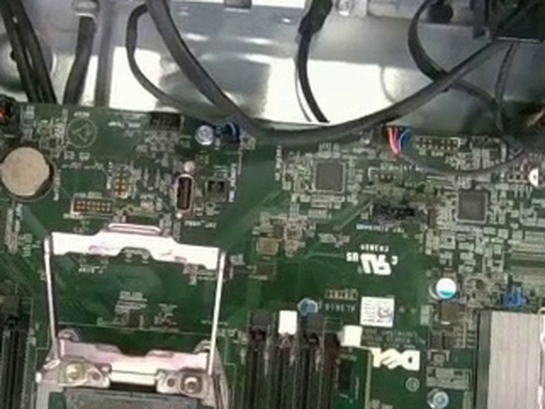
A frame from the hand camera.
(1) What's the distance to point column 516, row 255 from the camera position in cm? Just the number.
Solution: 28.3
(2) From where this photo was taken, how far away is point column 0, row 209 in cm? Just the number.
Solution: 26.4
(3) Camera-to-point column 126, row 97 range in cm? Just the number.
Solution: 29.1
(4) Tell me the distance between point column 284, row 67 and point column 355, row 279. Report lengths in cm. Just the number.
Solution: 9.7
(5) i need the depth for point column 516, row 387
Report lengths in cm. Just the number.
Solution: 26.2
(6) Tell me the distance between the camera and point column 284, row 67. Report lengths in cm. Just the number.
Solution: 30.0
(7) More than 40 cm between the camera and point column 542, row 19? Reply YES or NO.
Solution: NO.
